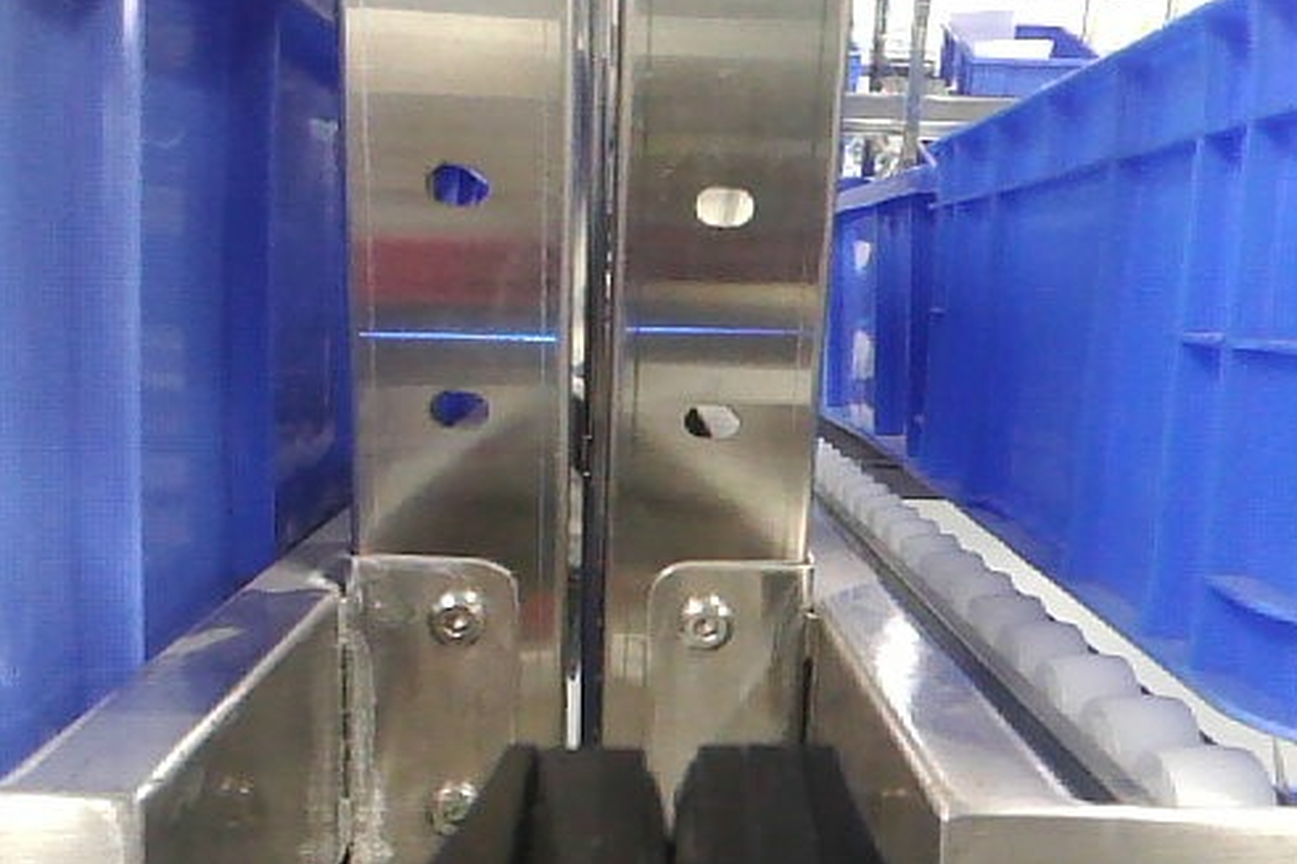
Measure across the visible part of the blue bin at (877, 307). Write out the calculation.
Actual size ≈ 14.8 cm
Endpoints: (869, 431), (886, 181)
Size in the image = √((886 − 869)² + (431 − 181)²) = 251 px
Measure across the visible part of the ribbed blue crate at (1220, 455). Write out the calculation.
Actual size ≈ 16.0 cm
Endpoints: (1220, 1), (1220, 704)
Size in the image = 704 − 1 = 703 px
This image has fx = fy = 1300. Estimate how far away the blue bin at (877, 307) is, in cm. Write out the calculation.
Distance = focal length × actual size ÷ size in the image = 1300 × 14.8 ÷ 251 = 76.7 cm
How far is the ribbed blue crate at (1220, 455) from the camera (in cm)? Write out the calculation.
Distance = focal length × actual size ÷ size in the image = 1300 × 16.0 ÷ 703 = 29.6 cm
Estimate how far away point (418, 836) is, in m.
0.296
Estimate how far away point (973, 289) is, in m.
0.539
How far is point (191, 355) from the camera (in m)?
0.302
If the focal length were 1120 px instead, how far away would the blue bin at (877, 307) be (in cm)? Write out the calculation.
Distance = focal length × actual size ÷ size in the image = 1120 × 14.8 ÷ 251 = 66.0 cm
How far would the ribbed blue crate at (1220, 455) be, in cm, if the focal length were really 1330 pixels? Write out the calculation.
Distance = focal length × actual size ÷ size in the image = 1330 × 16.0 ÷ 703 = 30.3 cm
